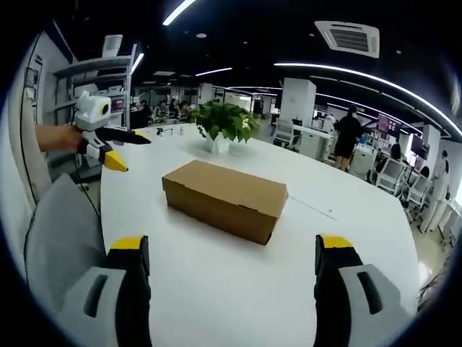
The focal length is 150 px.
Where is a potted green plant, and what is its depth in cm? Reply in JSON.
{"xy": [224, 119], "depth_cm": 74.4}
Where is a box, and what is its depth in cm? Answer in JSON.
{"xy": [227, 195], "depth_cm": 32.5}
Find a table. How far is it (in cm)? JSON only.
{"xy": [216, 296], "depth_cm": 19.0}
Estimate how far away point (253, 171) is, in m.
0.675
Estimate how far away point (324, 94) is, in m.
4.769
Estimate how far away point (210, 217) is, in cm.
34.5
